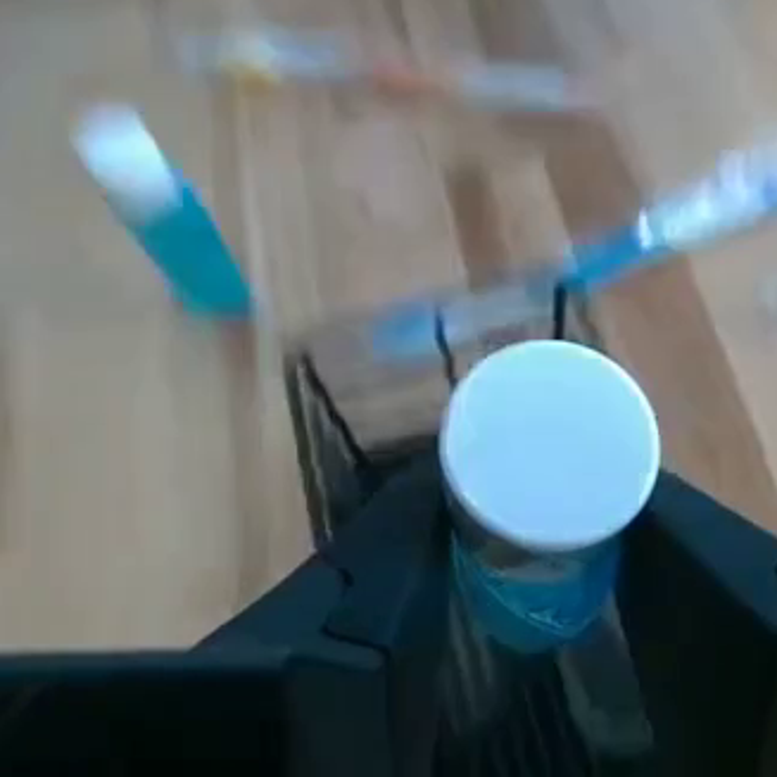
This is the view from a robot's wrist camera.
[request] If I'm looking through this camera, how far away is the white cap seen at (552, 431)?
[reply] That's 7.8 cm.
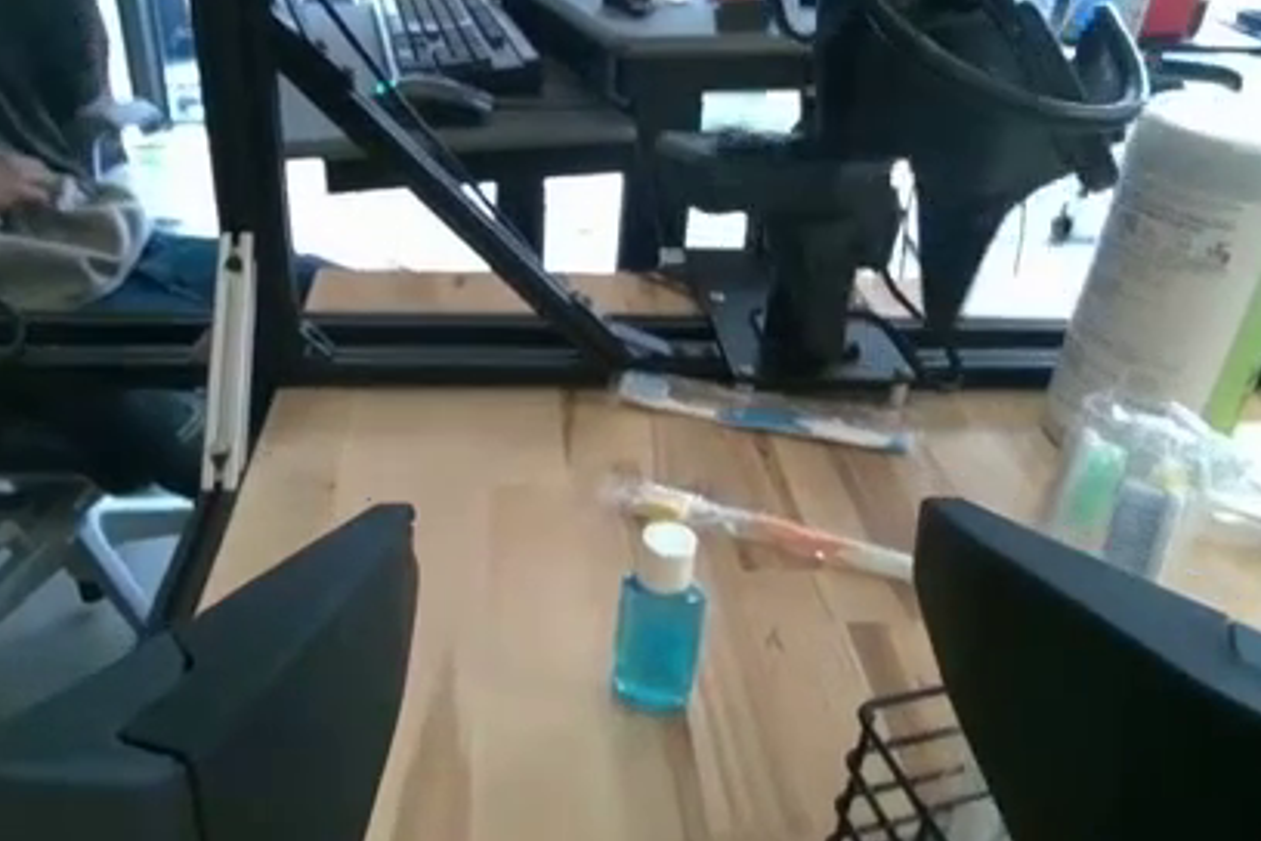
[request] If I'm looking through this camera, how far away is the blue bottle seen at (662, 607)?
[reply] That's 41.0 cm.
